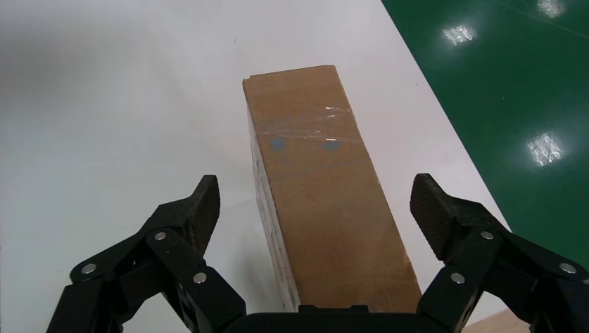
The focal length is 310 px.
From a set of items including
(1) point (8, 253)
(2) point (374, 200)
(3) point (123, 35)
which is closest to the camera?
(2) point (374, 200)

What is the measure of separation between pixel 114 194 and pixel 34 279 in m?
0.123

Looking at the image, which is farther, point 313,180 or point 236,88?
point 236,88

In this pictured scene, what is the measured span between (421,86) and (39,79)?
541 mm

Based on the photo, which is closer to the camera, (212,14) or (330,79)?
(330,79)

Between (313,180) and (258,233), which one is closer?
(313,180)

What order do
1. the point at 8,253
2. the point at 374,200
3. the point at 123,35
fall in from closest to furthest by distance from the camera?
the point at 374,200 < the point at 8,253 < the point at 123,35

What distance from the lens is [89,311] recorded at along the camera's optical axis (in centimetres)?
7.4

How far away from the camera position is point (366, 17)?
1.548 feet

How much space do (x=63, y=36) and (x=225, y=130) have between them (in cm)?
29.8

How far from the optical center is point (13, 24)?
46.4cm

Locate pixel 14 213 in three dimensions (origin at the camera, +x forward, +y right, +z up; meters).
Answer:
(0.373, -0.341, -0.058)

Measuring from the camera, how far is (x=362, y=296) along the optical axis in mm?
122

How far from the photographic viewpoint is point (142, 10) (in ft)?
1.557

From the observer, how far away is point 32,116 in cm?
41.5

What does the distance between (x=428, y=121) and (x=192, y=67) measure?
0.339 meters

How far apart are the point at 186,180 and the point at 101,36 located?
0.271 meters

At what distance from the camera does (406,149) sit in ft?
1.315

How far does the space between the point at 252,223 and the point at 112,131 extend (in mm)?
227

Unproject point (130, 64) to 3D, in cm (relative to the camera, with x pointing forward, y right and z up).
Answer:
(44.2, -23.6, 14.6)

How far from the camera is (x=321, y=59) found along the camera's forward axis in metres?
0.445

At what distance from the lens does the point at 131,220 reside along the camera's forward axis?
369mm

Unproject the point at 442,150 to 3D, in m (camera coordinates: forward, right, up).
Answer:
(0.402, 0.195, 0.021)
